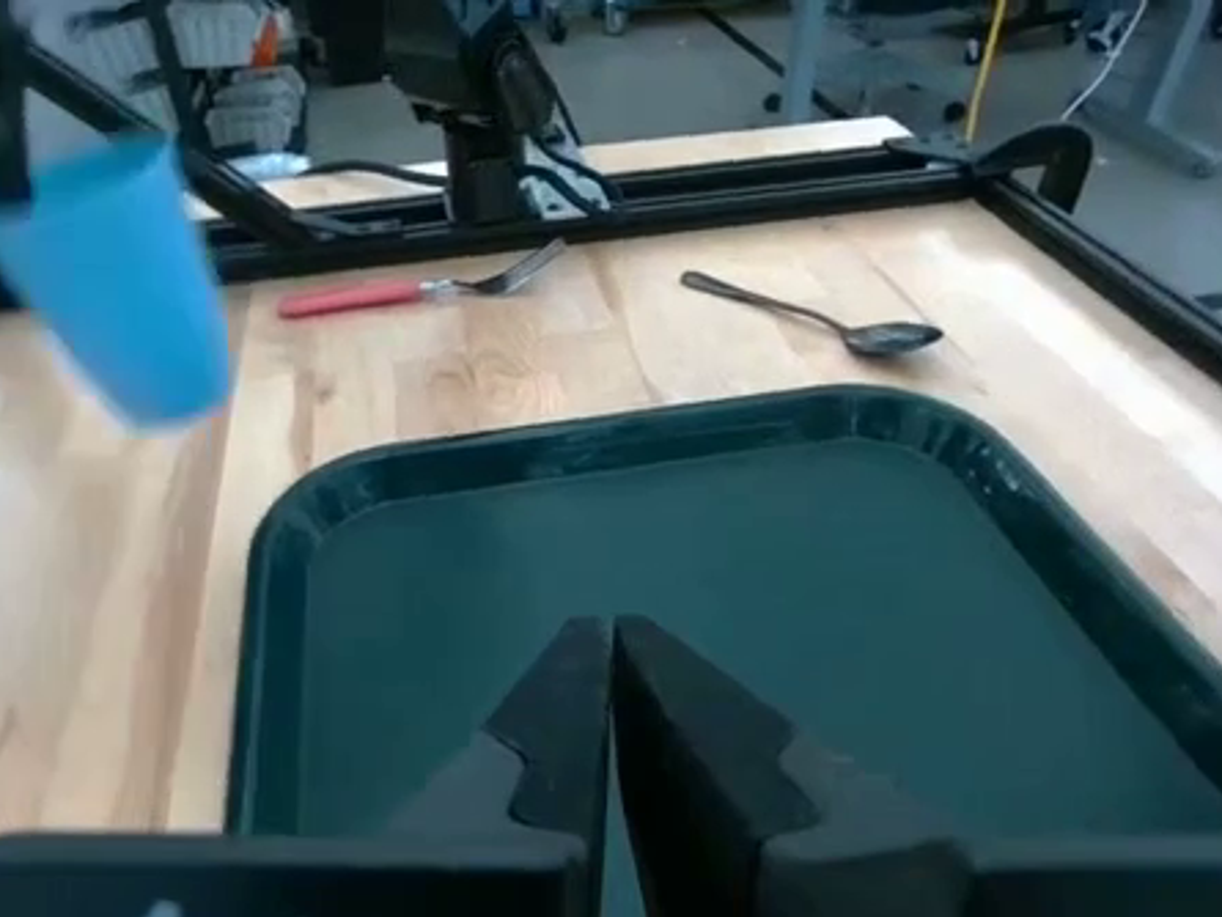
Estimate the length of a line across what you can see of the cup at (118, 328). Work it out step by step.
Actual size ≈ 11.0 cm
Endpoints: (59, 159), (153, 425)
Size in pixels = √((153 − 59)² + (425 − 159)²) = 282 px
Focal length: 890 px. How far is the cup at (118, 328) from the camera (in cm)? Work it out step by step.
Distance = focal length × actual size / size in pixels = 890 × 11.0 / 282 = 34.7 cm
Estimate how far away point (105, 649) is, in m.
0.371
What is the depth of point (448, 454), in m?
0.425
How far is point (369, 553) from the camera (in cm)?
40.3
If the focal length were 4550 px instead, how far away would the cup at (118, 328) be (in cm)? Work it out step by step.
Distance = focal length × actual size / size in pixels = 4550 × 11.0 / 282 = 177.5 cm
